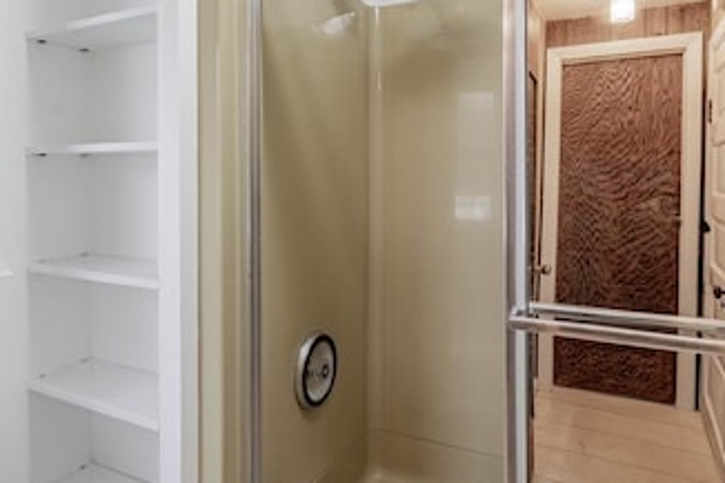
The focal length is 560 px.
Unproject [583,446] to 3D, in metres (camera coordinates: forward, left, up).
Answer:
(1.43, -0.51, -0.46)

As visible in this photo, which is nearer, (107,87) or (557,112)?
(557,112)

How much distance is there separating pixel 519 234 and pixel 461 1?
3.26ft

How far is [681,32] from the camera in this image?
1189 mm

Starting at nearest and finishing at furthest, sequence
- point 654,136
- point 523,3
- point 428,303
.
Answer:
point 523,3 → point 654,136 → point 428,303

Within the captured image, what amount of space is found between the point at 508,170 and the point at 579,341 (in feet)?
1.45

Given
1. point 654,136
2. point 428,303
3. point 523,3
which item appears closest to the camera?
point 523,3

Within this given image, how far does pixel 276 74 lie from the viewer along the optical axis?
4.44ft

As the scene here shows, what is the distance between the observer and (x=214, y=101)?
1154mm

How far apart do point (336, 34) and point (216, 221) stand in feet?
2.64

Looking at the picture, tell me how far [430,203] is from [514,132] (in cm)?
85

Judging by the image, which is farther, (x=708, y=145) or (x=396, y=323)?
(x=396, y=323)

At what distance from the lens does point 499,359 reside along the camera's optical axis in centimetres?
183

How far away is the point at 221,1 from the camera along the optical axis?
44.0 inches

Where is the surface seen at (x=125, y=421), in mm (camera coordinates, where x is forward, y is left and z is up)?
(1370, 581, -425)

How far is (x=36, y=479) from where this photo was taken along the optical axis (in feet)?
4.73

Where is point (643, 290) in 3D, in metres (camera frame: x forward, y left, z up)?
(1.25, -0.59, -0.09)

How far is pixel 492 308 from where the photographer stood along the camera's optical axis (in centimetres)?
187

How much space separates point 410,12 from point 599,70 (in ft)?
2.71

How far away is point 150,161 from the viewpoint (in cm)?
140

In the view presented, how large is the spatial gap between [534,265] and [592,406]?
0.44 meters

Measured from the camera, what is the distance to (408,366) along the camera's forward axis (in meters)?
2.02

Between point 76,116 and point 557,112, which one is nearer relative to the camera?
point 557,112
